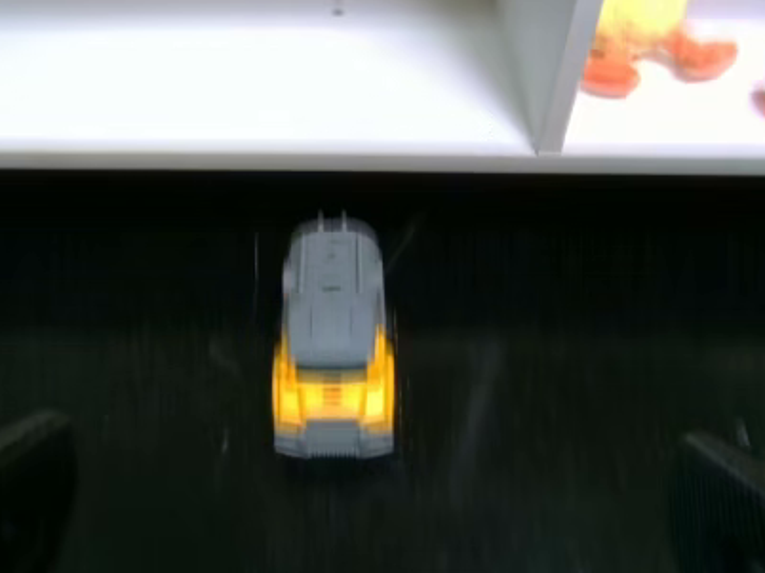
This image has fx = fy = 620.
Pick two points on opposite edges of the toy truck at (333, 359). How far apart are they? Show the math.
True span ≈ 11.5 cm
Endpoints: (333, 221), (333, 455)
Apparent span = 455 − 221 = 234 px
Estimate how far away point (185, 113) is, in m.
0.349
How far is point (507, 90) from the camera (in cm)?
35.9
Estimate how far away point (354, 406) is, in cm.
27.4
